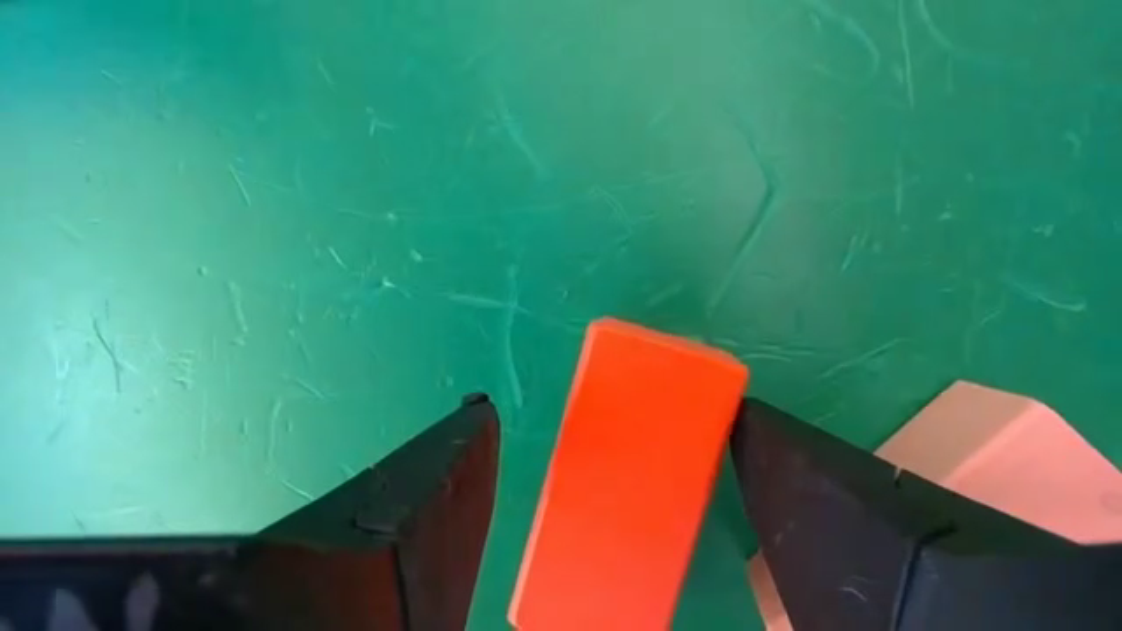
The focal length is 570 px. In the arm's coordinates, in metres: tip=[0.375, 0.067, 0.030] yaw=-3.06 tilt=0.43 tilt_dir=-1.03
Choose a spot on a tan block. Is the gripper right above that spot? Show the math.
Tan block: at (1007, 460)
Spot straight below the gripper: (618, 419)
Error right in the image: about 0.065 m
Error up in the image: about -0.004 m
Image right, in the arm's axes = (cos(yaw), sin(yaw)) = (cos(-3.06), sin(-3.06)) = (-0.997, -0.082)
Image up, in the arm's axes = (-sin(yaw), cos(yaw)) = (0.082, -0.997)
Move = error right * image right + error up * image up = 0.065 * (-0.997, -0.082) + (-0.004) * (0.082, -0.997) = (-0.065, -0.001) m
Target = tip + move = (0.375, 0.067) + (-0.065, -0.001) = (0.310, 0.066) m
Distance to move = sqrt((-0.065)^2 + (-0.001)^2) = 0.065 m
Lined up (within 0.02 m)? 0.065 >= 0.02, so no
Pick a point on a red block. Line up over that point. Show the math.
Red block: at (624, 474)
Spot straight below the gripper: (618, 419)
Error right in the image: about 0.002 m
Error up in the image: about -0.008 m
Image right, in the arm's axes = (cos(yaw), sin(yaw)) = (cos(-3.06), sin(-3.06)) = (-0.997, -0.082)
Image up, in the arm's axes = (-sin(yaw), cos(yaw)) = (0.082, -0.997)
Move = error right * image right + error up * image up = 0.002 * (-0.997, -0.082) + (-0.008) * (0.082, -0.997) = (-0.003, 0.008) m
Target = tip + move = (0.375, 0.067) + (-0.003, 0.008) = (0.372, 0.075) m
Distance to move = sqrt((-0.003)^2 + 0.008^2) = 0.009 m
Lined up before moving (within 0.02 m)? 0.009 < 0.02, so yes
